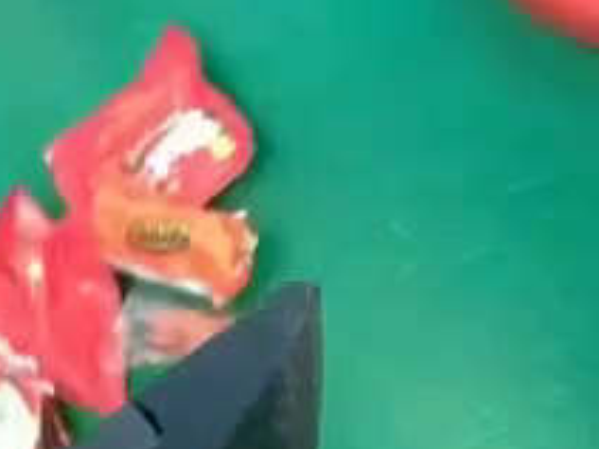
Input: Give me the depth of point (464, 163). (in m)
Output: 0.322 m
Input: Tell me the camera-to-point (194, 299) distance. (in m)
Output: 0.348 m
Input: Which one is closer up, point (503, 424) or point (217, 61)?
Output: point (503, 424)
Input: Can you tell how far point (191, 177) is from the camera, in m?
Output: 0.359 m
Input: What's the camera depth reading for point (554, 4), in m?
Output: 0.298 m
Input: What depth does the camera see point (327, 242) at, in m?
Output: 0.339 m
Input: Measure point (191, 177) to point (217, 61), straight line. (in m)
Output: 0.053 m
